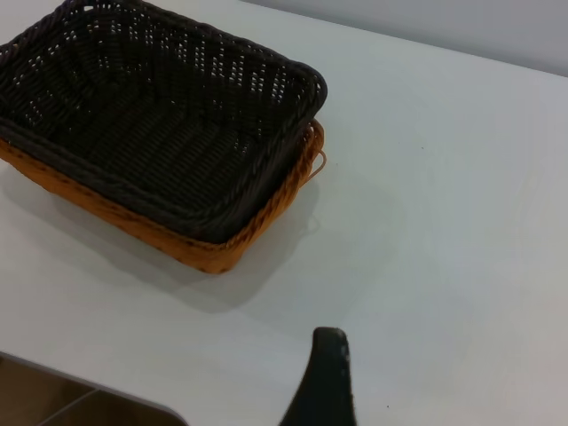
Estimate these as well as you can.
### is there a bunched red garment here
No

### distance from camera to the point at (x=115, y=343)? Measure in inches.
About 19.3 in

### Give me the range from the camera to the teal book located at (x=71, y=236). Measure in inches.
I can't spot any teal book.

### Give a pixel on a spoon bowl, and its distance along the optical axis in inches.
The camera can't see the spoon bowl from here.

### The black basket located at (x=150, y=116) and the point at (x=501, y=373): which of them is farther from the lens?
The black basket located at (x=150, y=116)

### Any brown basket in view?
Yes

